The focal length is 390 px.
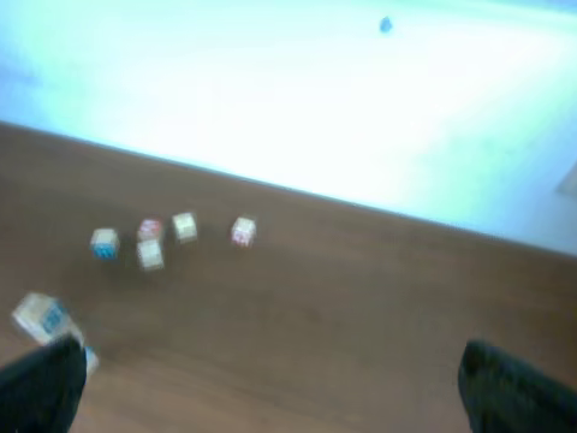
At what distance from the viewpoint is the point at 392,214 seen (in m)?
0.771

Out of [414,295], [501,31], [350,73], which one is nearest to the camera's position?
[501,31]

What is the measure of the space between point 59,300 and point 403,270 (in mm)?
550

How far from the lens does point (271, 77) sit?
0.635m

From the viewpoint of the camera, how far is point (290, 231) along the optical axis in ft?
2.330

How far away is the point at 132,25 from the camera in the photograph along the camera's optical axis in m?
0.624

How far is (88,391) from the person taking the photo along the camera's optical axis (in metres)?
0.482

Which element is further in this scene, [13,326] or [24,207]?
[24,207]

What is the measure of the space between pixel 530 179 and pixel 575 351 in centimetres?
27.3

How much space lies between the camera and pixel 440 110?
1.999 feet

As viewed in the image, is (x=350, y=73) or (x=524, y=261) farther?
(x=524, y=261)

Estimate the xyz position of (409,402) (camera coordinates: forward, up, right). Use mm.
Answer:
(523, -246, 160)

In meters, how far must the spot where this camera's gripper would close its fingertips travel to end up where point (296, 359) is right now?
0.481

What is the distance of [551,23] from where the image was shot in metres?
0.500

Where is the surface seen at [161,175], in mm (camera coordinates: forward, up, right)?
(775, 84, -256)

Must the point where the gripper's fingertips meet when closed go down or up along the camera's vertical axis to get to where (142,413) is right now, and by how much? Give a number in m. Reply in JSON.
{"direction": "down", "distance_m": 0.209}

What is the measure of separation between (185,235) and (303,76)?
1.075 feet

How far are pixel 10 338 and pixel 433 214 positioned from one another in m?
0.722

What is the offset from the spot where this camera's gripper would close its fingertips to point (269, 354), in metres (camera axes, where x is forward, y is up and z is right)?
(0.451, -0.158, -0.022)

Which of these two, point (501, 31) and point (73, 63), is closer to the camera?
point (501, 31)

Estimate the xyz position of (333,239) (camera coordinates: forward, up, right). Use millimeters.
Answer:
(708, -42, 80)

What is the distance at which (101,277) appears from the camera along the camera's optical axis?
59.9 centimetres

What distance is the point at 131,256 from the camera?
0.632 m

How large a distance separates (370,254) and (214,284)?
0.277 meters

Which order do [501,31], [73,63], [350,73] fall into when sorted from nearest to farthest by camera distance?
[501,31] < [350,73] < [73,63]

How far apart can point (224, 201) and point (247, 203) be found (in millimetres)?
44

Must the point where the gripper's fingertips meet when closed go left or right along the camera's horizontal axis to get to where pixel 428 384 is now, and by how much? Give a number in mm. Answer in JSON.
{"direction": "right", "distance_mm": 196}
